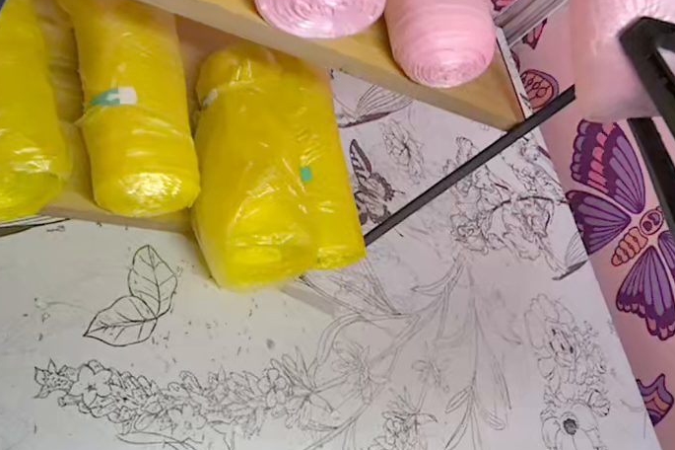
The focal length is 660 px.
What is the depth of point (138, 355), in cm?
36.2
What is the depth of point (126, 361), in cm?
35.6
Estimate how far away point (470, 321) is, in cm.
58.9
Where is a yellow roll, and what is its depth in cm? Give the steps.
Location: (135, 124)
Endpoints: (85, 104), (185, 86)
Apparent span = sqrt((185 - 85)**2 + (104 - 86)**2) = 102 px
Actual span ~ 5.4 cm
Distance = focal length * actual span / apparent span = 660 * 5.4 / 102 = 34.9 cm
